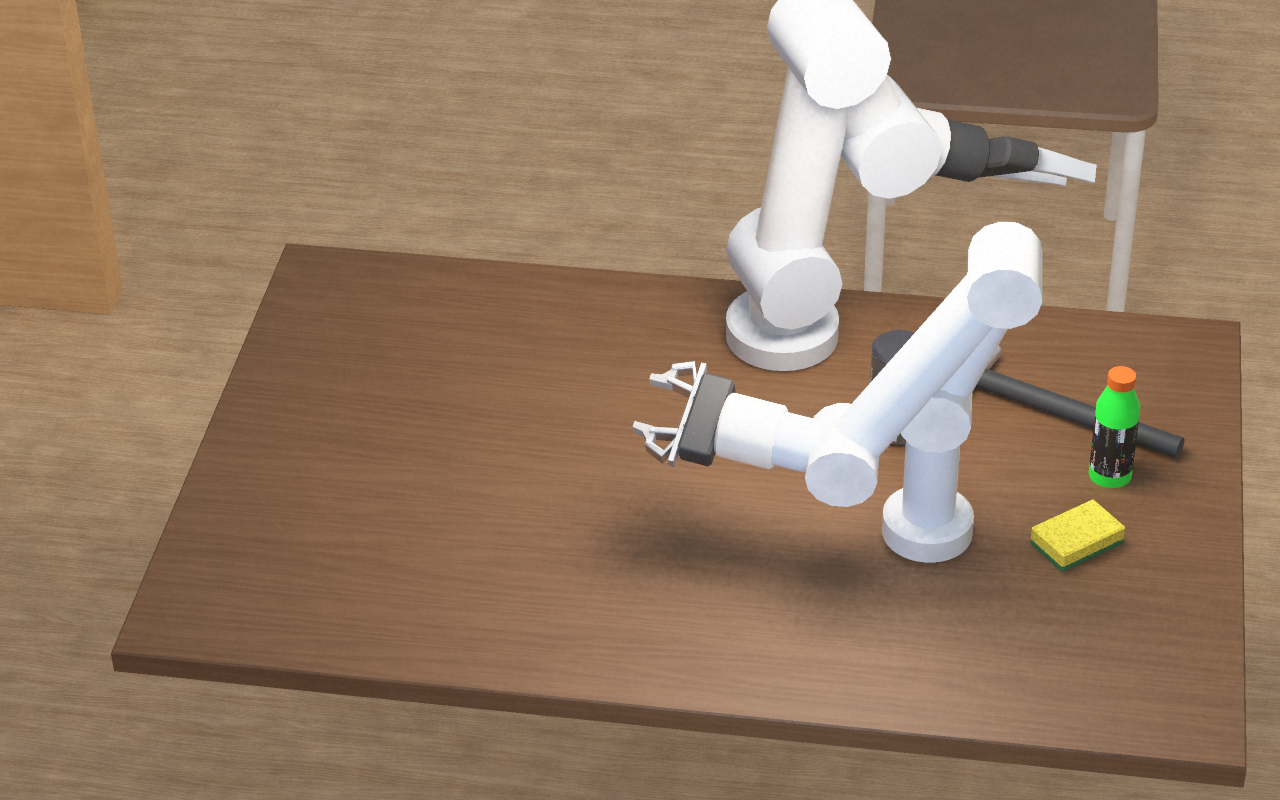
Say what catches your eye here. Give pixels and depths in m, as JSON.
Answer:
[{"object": "bottle", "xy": [1115, 430], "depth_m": 3.094}]

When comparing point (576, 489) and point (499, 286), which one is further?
point (499, 286)

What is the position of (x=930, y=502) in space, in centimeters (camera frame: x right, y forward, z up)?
(31.1, 302.3, -11.0)

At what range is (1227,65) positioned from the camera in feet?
16.809

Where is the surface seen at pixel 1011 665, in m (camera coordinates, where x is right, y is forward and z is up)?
(0.386, 2.932, -0.276)

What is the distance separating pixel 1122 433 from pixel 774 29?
0.588m

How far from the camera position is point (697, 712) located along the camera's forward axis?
288.7 cm

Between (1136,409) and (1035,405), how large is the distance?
177 millimetres

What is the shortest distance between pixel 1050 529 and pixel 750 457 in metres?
0.349

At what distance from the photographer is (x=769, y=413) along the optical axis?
9.721 feet

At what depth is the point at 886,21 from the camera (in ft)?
14.396

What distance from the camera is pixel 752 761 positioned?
12.479 ft

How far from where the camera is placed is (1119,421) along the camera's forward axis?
3.085 meters

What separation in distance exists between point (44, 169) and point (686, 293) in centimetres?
141.4

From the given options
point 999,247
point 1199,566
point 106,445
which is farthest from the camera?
point 106,445

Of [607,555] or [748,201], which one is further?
[748,201]

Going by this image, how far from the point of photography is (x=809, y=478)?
2944mm

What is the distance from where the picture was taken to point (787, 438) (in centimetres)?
295.6
